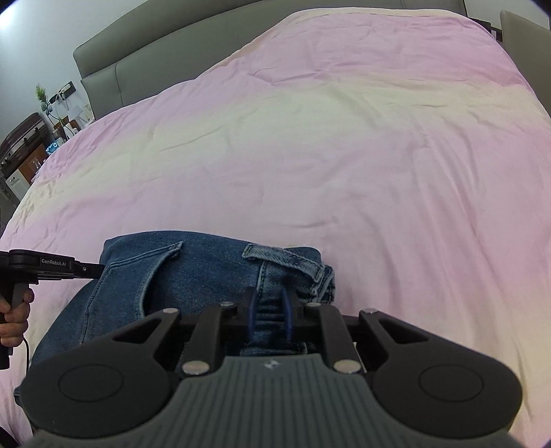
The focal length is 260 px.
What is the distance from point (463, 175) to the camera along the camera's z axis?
0.241 metres

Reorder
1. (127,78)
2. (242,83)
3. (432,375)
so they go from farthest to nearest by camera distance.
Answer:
(127,78) > (242,83) > (432,375)

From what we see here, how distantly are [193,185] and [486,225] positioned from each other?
37.4 cm

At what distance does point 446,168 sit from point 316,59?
43.8cm

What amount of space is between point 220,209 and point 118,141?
501 millimetres

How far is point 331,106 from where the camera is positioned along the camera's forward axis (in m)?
0.394

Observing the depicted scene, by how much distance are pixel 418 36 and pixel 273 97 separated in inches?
17.65

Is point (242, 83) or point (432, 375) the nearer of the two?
point (432, 375)

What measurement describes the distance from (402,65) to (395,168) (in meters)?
0.348

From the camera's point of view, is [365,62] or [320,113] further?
[365,62]

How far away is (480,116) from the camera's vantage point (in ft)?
0.939

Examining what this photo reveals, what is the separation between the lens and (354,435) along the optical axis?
3.5 cm

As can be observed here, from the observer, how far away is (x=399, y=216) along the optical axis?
243mm

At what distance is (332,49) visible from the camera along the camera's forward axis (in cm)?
50.9

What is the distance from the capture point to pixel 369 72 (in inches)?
17.32

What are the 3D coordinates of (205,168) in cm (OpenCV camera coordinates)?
(-10.4, -9.3, 36.7)

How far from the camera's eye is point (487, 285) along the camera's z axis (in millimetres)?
170

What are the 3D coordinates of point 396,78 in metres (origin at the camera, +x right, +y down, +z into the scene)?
(0.245, -0.307, 0.409)

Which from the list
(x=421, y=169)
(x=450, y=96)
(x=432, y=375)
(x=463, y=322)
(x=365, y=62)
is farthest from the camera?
(x=365, y=62)

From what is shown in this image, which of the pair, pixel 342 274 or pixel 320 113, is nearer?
pixel 342 274

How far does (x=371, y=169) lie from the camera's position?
28.9cm

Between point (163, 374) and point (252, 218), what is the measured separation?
231mm

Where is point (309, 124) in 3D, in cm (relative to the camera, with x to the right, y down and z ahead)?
(5.4, -16.6, 37.4)
